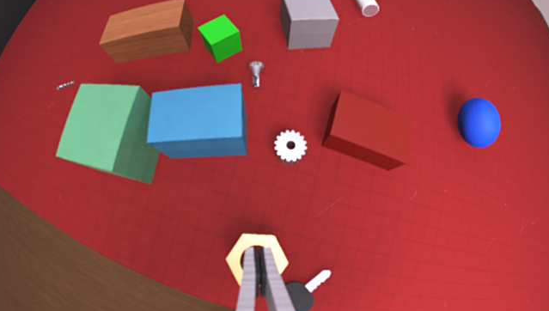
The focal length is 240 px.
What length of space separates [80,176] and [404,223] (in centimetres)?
26.2

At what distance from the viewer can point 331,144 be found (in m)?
0.161

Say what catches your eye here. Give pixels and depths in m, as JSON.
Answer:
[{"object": "bolt", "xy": [255, 70], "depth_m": 0.174}, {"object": "nut", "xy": [251, 240], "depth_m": 0.137}, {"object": "key", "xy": [304, 292], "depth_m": 0.142}, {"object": "cube", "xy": [221, 38], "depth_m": 0.163}, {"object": "gear", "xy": [291, 143], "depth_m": 0.161}, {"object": "block", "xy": [198, 122], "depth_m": 0.129}]

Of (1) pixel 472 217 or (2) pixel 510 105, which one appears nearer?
(1) pixel 472 217

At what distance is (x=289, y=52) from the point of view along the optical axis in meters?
0.189

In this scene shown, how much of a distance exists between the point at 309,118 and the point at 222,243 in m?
0.106

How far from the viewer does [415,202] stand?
0.163 meters

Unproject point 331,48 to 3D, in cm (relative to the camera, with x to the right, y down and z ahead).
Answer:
(5.0, -9.1, 19.2)

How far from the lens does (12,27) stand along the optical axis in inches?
8.51

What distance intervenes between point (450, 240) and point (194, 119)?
8.37 inches

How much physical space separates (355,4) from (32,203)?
0.382m

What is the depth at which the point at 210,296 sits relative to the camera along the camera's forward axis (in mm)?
142

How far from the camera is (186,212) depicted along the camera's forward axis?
15.5cm

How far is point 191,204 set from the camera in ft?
0.515

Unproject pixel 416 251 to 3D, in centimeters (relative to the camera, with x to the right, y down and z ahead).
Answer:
(11.0, 7.0, 15.4)

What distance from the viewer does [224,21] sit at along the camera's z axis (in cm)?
16.8
